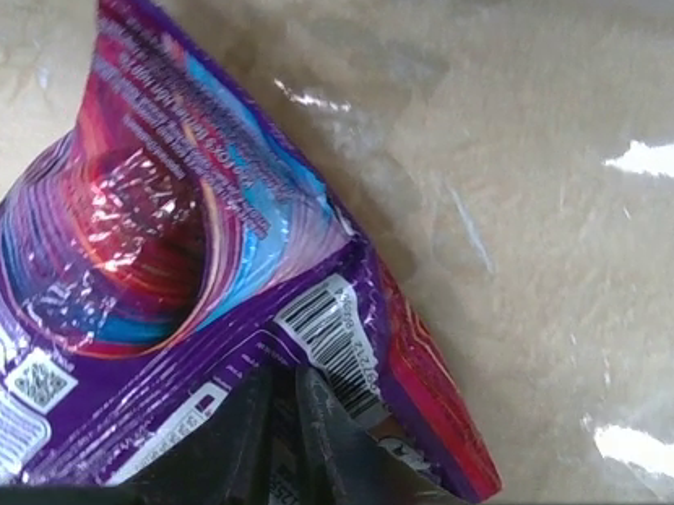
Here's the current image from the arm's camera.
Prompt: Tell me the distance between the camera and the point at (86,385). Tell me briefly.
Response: Maybe 135 mm.

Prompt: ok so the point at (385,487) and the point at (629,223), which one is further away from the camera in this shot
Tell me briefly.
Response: The point at (629,223) is farther.

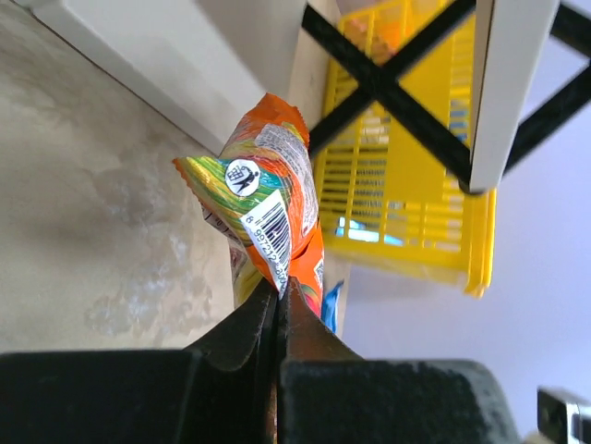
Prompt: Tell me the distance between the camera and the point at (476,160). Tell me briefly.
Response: Maybe 246 mm.

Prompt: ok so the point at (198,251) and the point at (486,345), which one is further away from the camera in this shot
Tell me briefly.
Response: The point at (486,345) is farther.

